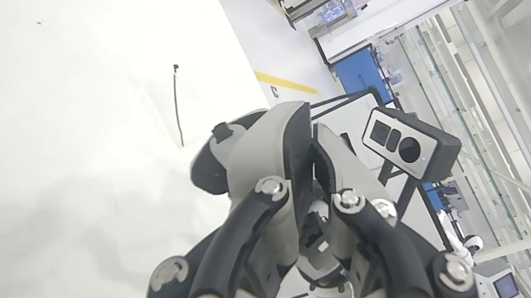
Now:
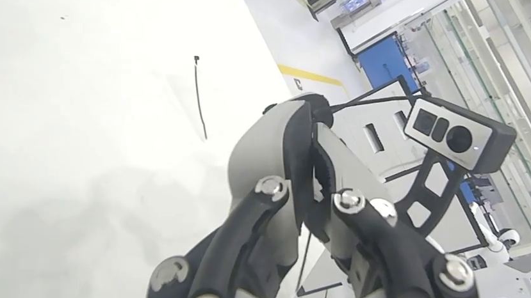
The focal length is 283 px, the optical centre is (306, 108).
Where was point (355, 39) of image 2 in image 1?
[331, 49]
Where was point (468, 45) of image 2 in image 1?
[438, 59]
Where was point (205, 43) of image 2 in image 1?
[184, 51]
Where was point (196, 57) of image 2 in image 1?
[176, 66]
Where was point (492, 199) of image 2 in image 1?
[459, 206]
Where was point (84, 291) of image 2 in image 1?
out of view
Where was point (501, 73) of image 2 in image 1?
[467, 87]
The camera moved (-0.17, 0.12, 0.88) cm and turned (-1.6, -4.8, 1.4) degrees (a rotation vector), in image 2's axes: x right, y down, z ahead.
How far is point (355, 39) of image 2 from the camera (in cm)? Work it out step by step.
Match in image 1: (331, 49)
Lens distortion: small
With the camera's turn undone = (331, 49) rotated by (1.6, 4.8, -1.4) degrees = (354, 39)
Shift in x = 354 - 355 = -1 px, too small to triangulate
Depth by eye ≈ 305.7 cm
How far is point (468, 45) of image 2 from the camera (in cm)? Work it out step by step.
Match in image 1: (438, 59)
Lens distortion: small
With the camera's turn undone = (438, 59) rotated by (1.6, 4.8, -1.4) degrees = (468, 45)
Shift in x = 468 - 468 = 0 px, too small to triangulate
Depth by eye ≈ 412.0 cm
